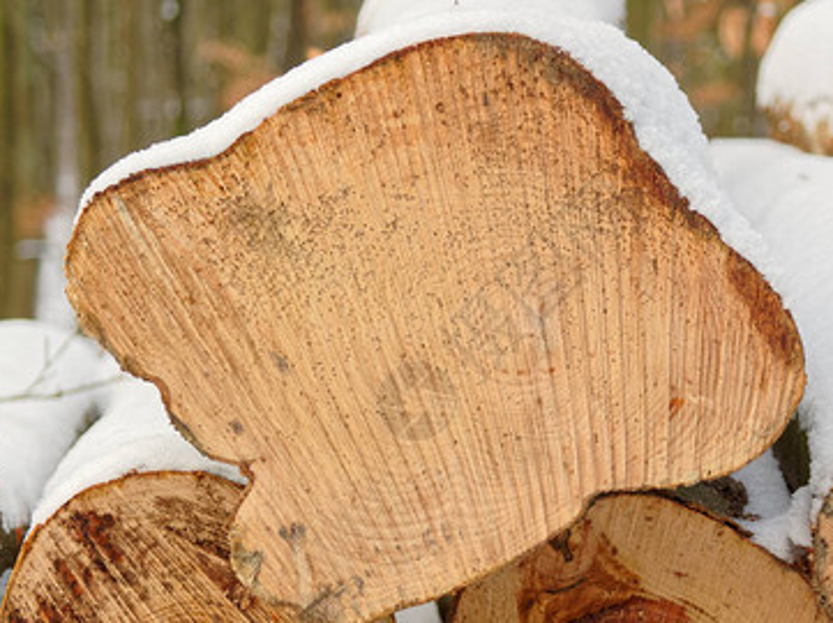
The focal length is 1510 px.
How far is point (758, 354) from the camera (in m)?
1.099
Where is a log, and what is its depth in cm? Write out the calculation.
Location: (441, 305)
Edge pixels: (88, 326), (767, 284)
Apparent span = √((767 - 88)² + (326 - 284)²) = 680 px
True span ≈ 50.0 cm
Distance = focal length × true span / apparent span = 1510 × 50.0 / 680 = 111.0 cm
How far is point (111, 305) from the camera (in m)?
1.121
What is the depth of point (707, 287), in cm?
109.1
